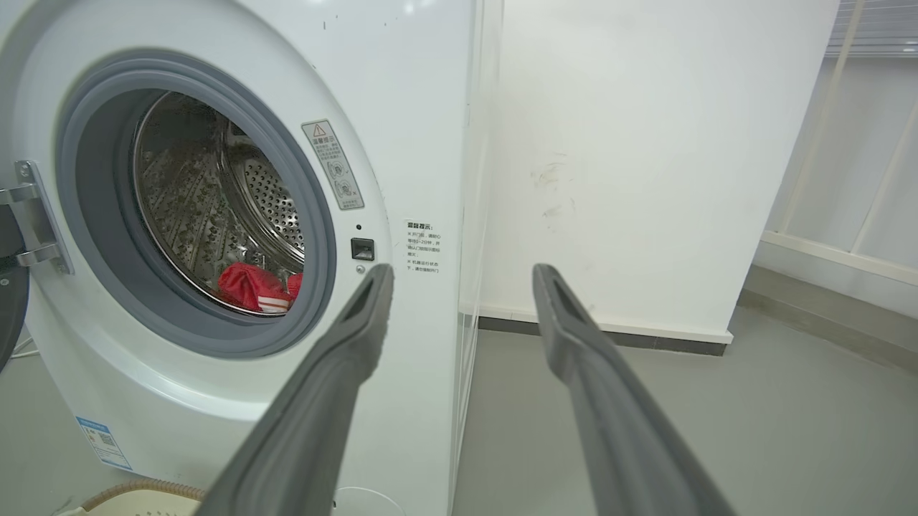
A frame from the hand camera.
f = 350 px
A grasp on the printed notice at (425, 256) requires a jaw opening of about 3.2 centimetres.
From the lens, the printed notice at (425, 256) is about 32.1 centimetres away.
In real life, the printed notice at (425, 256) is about 4.8 centimetres long.
